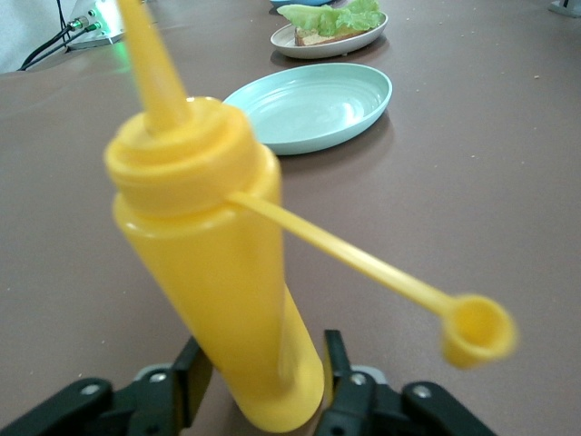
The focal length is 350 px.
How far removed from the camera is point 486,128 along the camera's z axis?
0.326 meters

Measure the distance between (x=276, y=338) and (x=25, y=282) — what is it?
0.897 feet

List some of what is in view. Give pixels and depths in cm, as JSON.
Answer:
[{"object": "yellow squeeze bottle", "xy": [219, 292], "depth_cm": 9.2}]

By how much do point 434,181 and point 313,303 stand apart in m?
0.147

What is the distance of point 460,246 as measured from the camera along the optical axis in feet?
0.757

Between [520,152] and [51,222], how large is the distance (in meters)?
0.440

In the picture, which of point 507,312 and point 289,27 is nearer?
point 507,312

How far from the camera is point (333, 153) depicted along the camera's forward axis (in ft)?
1.124

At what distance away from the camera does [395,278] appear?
80 mm

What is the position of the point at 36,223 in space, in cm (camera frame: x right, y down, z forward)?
(-25.8, 0.4, 35.0)

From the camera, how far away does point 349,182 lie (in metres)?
0.305

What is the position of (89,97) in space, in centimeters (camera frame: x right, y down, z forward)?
(-37.0, -22.2, 63.3)

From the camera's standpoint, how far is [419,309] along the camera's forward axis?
7.97 inches

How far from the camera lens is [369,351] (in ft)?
0.620

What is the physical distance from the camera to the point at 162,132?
2.84 inches

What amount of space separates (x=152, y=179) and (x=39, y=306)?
0.862 ft

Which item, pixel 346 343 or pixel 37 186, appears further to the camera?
pixel 37 186

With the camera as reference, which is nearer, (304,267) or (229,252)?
(229,252)
